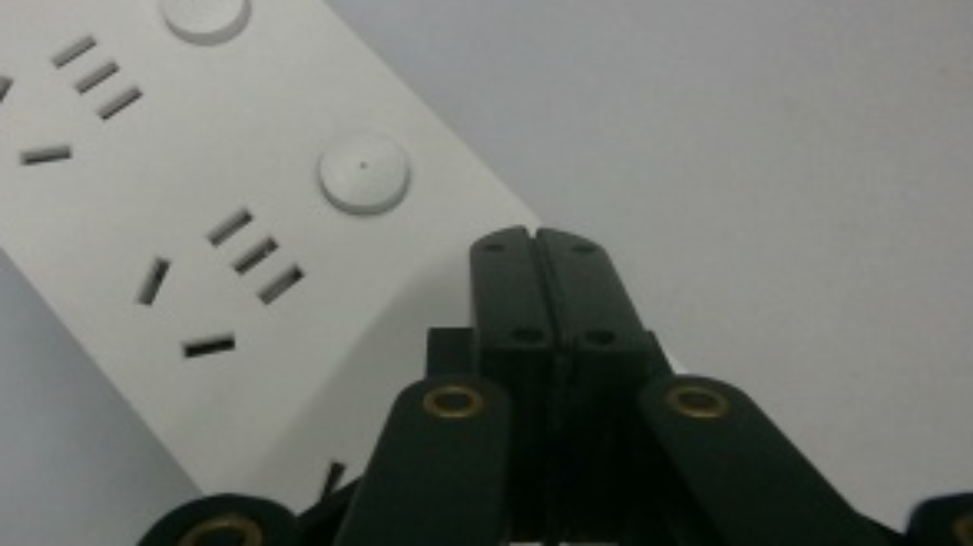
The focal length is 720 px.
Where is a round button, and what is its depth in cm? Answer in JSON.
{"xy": [203, 4], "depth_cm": 12.1}
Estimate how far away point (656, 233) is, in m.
0.153
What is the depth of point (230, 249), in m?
0.111
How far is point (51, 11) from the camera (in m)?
0.120
